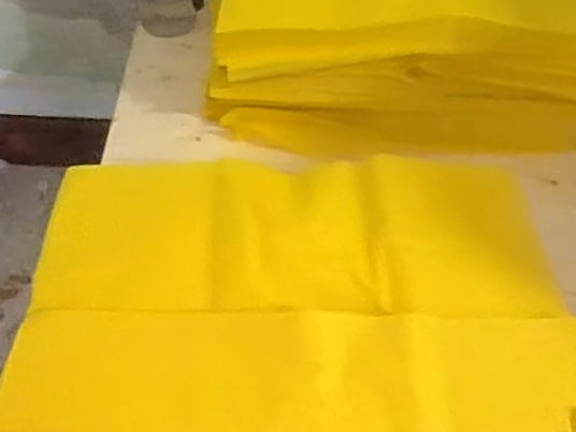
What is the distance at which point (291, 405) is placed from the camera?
1.159 ft

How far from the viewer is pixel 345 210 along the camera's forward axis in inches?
17.36

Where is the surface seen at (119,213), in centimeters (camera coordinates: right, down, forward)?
(-12.2, -0.2, 42.5)

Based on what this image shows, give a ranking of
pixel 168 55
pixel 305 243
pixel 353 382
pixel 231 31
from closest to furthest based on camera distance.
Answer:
pixel 353 382
pixel 305 243
pixel 231 31
pixel 168 55

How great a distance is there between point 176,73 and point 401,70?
0.258 m

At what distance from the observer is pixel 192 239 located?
1.368 ft

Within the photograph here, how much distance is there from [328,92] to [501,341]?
0.916 feet

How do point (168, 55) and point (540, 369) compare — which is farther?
point (168, 55)

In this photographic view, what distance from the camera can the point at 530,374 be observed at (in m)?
0.379

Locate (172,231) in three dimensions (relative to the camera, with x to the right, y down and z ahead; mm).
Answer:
(-82, 11, 419)

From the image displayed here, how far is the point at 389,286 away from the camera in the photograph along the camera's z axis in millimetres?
411

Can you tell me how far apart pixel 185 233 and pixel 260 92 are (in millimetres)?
191

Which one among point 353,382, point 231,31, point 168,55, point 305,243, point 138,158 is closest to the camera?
point 353,382

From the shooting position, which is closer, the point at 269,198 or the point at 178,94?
the point at 269,198

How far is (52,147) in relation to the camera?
3.453 feet

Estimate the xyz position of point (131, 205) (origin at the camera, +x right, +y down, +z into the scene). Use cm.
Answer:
(-11.5, -0.7, 43.0)

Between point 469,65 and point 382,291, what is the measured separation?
24.8 centimetres

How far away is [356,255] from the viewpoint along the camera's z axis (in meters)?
0.422

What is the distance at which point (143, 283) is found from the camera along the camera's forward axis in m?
0.393

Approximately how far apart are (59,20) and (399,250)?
0.722m

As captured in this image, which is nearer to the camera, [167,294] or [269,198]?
[167,294]

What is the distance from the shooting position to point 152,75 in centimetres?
66.5

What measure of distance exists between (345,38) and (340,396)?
1.006ft
